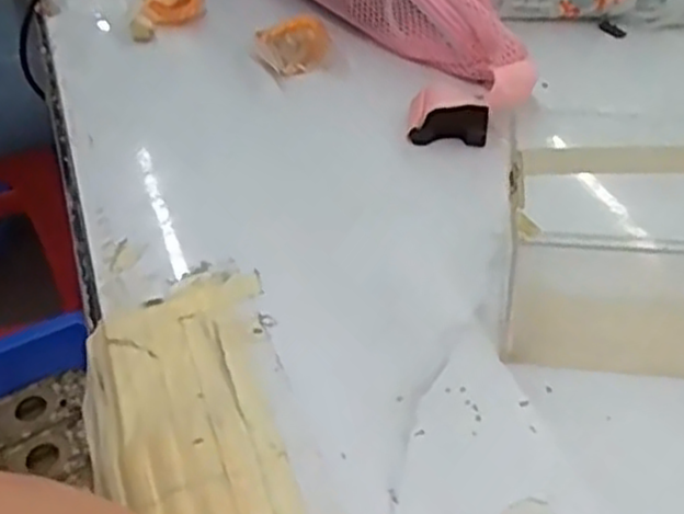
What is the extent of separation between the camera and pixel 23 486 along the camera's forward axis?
0.287m

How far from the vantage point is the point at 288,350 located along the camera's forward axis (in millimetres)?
370

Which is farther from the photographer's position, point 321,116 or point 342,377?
point 321,116

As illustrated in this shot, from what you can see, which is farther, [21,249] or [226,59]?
[21,249]

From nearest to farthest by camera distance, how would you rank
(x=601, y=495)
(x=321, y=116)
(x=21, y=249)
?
(x=601, y=495)
(x=321, y=116)
(x=21, y=249)

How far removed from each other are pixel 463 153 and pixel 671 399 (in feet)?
0.594

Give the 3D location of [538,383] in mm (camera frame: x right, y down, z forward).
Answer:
(83, 53, 349)

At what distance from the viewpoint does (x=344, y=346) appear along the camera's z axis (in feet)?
1.208

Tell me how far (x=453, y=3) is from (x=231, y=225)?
0.195 metres

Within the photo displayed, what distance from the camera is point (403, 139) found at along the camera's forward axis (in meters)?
0.481

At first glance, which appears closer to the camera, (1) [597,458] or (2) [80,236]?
(1) [597,458]

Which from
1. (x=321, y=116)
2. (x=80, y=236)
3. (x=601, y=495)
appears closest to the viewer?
(x=601, y=495)

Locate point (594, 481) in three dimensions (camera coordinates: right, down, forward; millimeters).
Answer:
(96, 85, 316)

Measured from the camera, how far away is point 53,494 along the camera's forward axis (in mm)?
288

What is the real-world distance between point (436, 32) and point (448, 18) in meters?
0.015

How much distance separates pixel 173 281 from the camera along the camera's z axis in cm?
40.1

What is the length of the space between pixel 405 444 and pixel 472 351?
2.20 inches

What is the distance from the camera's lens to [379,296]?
0.391 meters

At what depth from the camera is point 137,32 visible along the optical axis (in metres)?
0.562

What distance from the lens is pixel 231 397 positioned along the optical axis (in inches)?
13.73

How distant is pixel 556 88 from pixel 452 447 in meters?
0.265

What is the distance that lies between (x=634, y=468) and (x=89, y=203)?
30.0cm

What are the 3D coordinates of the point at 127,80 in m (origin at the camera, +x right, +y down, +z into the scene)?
(-0.141, -0.117, 0.544)
